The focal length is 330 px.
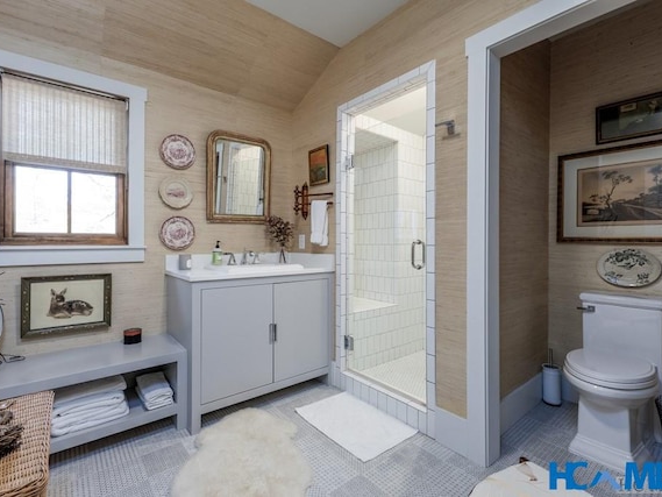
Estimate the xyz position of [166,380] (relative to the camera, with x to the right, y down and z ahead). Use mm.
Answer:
(-1118, 894, 2170)

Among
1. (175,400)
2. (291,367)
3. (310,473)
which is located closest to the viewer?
(310,473)

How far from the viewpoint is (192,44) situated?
7.53 ft

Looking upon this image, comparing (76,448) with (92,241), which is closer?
(76,448)

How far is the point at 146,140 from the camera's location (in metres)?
2.35

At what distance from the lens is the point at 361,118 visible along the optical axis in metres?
2.63

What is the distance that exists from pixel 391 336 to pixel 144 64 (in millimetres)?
2880

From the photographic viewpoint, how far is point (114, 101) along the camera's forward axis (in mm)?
2257

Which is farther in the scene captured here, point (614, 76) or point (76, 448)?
point (614, 76)

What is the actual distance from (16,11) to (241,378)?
102 inches

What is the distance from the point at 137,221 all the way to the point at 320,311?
1521 millimetres

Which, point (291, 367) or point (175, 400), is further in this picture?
point (291, 367)

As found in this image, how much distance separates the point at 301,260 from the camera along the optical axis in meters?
2.95

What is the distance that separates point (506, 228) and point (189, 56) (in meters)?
2.54

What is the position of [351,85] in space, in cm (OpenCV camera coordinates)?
(16, -125, 251)

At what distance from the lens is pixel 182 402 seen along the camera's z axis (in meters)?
1.99

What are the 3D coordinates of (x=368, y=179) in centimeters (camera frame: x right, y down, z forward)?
(30, -56, 269)

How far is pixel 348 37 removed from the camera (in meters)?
2.50

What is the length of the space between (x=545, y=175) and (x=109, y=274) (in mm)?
3243

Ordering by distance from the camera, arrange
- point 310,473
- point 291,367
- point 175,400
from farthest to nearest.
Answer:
point 291,367 → point 175,400 → point 310,473

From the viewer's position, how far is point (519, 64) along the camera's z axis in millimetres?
2233

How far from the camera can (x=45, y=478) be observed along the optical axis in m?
1.04

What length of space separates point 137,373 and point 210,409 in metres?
0.72
